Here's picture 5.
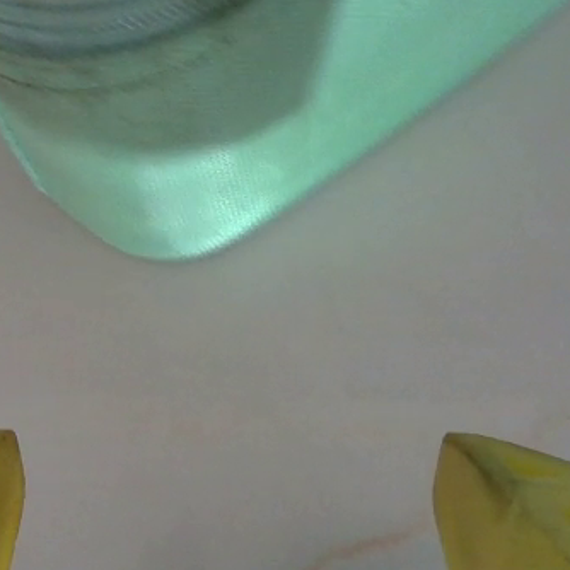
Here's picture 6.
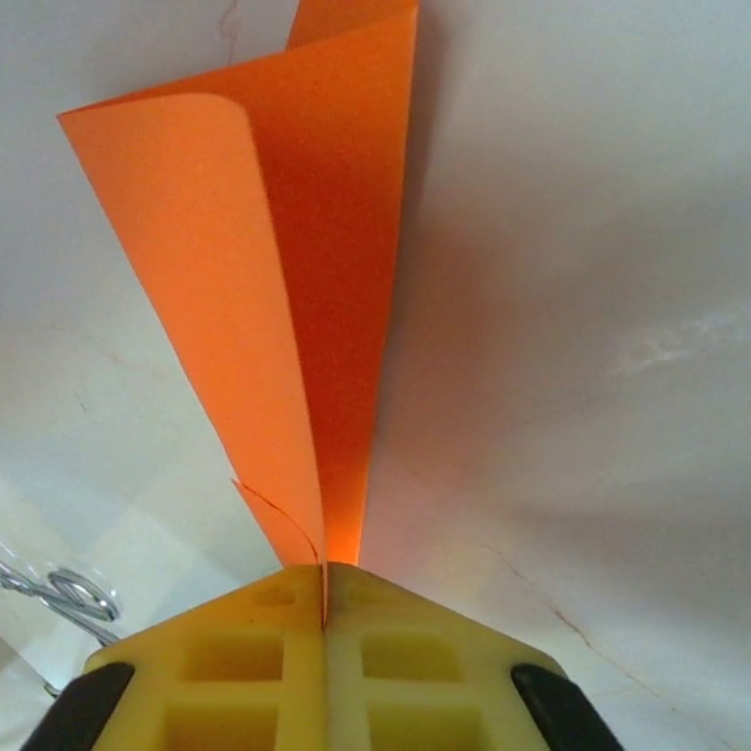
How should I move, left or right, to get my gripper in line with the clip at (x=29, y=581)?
left

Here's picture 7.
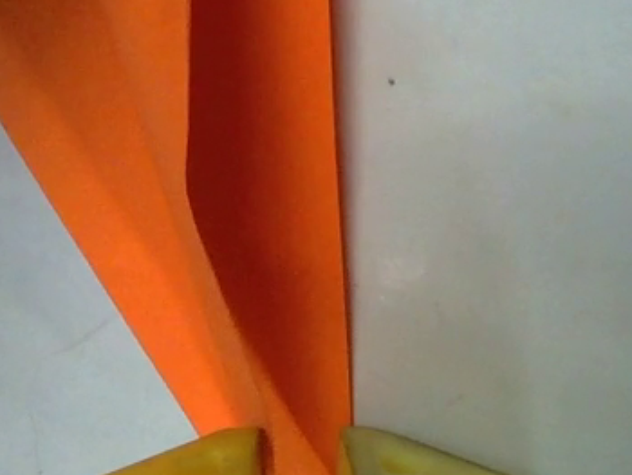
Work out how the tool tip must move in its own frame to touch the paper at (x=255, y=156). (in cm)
left by 0.6 centimetres; up by 3.9 centimetres; forward by 1.2 centimetres

